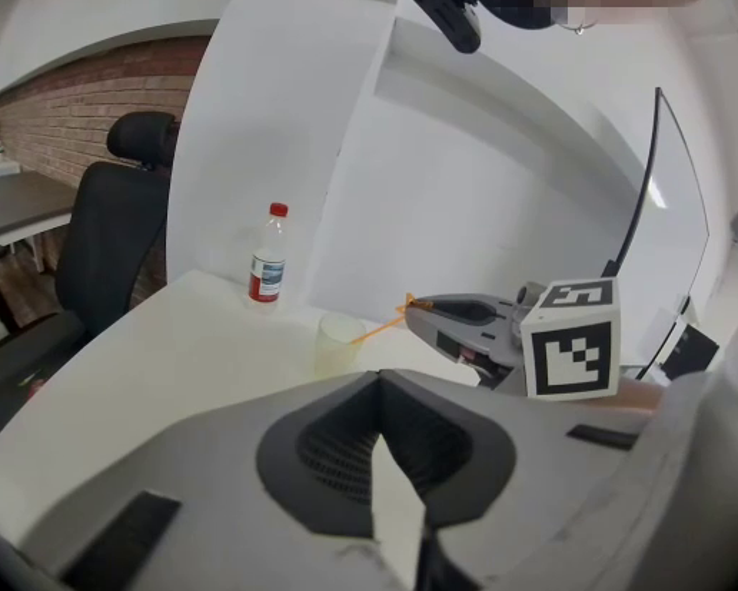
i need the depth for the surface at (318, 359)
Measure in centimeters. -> 32.0
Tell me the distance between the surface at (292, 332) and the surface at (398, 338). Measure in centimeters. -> 22.2
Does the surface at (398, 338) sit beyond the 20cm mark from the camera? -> yes
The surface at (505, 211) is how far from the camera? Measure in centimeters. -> 54.9
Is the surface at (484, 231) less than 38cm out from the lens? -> no
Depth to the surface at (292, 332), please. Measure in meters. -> 0.379
